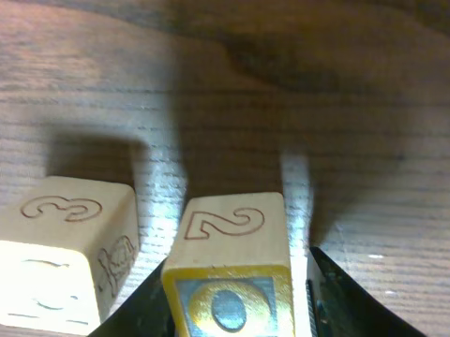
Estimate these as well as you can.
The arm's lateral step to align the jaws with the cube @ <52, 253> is 4 cm to the left.
